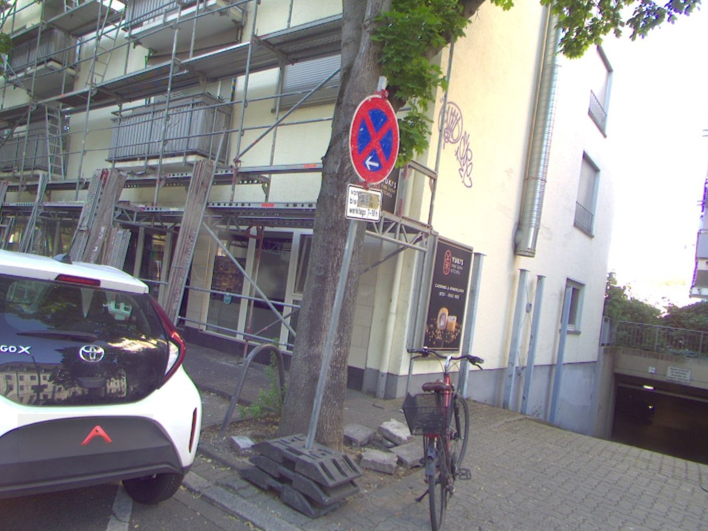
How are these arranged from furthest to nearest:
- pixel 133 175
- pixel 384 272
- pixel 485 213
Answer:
pixel 133 175 > pixel 485 213 > pixel 384 272

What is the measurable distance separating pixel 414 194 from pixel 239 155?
2743mm

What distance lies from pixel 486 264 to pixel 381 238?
406cm

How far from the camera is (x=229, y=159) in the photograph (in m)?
10.1

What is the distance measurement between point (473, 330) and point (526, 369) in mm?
3677

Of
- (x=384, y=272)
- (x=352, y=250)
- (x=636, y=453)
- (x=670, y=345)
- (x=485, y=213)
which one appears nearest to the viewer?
(x=352, y=250)

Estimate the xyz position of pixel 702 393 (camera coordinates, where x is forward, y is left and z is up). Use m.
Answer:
(20.82, -13.33, -4.73)

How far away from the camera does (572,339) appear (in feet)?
47.3

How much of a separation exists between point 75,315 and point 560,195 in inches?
452

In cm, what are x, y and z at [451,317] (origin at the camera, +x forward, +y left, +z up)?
(788, -144, -74)

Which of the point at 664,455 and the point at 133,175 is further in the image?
the point at 664,455

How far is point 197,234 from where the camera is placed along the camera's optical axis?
7203 mm

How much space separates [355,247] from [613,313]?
55.5 feet

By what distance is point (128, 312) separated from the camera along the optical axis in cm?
314

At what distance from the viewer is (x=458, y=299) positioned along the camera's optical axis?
804 cm

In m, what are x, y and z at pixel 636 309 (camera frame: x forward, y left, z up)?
(20.93, -10.85, -1.64)

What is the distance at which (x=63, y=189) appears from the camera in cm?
1307

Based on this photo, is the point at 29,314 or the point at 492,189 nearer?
the point at 29,314

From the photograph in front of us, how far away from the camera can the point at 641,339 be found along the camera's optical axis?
20.8m

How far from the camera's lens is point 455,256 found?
310 inches

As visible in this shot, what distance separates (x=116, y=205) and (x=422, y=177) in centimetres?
512

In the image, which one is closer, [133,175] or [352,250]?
[352,250]

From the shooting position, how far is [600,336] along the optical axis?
17.0 metres
